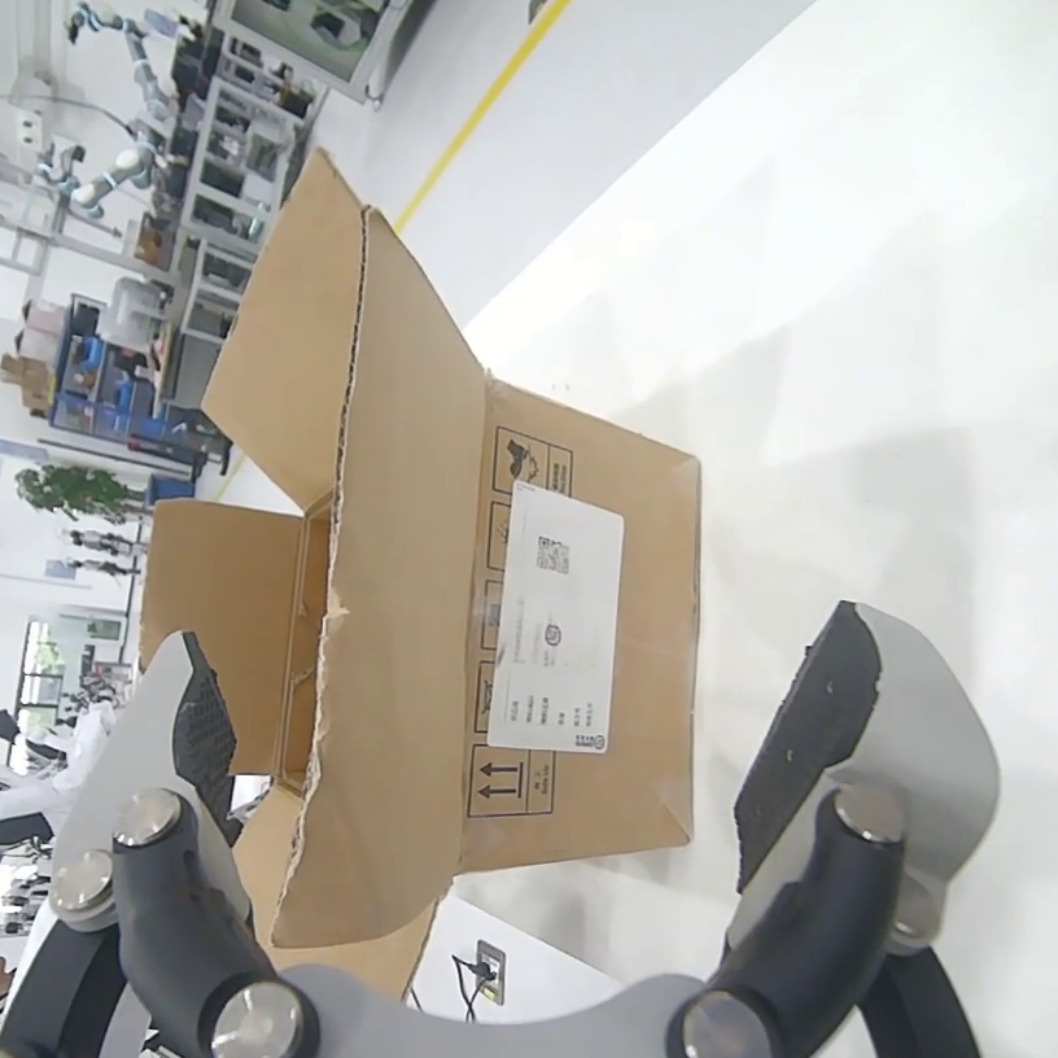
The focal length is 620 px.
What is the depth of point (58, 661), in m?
5.882
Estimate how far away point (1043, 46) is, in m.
0.241
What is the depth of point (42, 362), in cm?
459.8
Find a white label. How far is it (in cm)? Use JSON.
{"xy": [562, 571], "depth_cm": 31.2}
